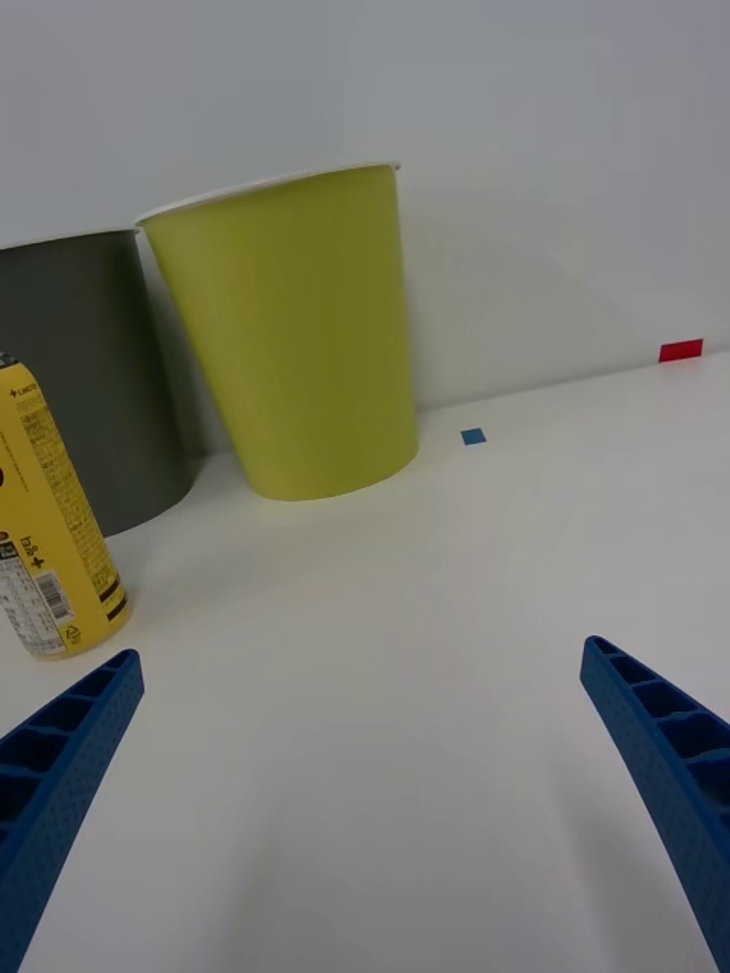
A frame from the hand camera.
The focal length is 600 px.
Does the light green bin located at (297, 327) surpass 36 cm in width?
No
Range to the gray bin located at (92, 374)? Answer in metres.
Close to 0.452 m.
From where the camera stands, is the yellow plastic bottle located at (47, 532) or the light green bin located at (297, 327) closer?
Closer: the yellow plastic bottle
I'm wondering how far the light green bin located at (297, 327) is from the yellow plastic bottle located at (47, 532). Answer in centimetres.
My estimate is 20.8 cm.
